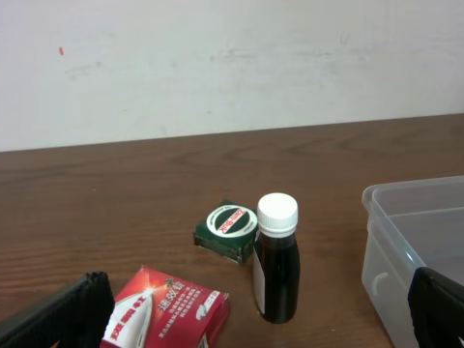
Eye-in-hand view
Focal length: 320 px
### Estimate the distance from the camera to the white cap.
22.5 cm

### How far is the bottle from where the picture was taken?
23.5 cm

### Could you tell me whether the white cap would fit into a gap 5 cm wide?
yes

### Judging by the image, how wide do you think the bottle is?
3.5 cm

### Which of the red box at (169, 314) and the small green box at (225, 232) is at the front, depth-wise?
the red box

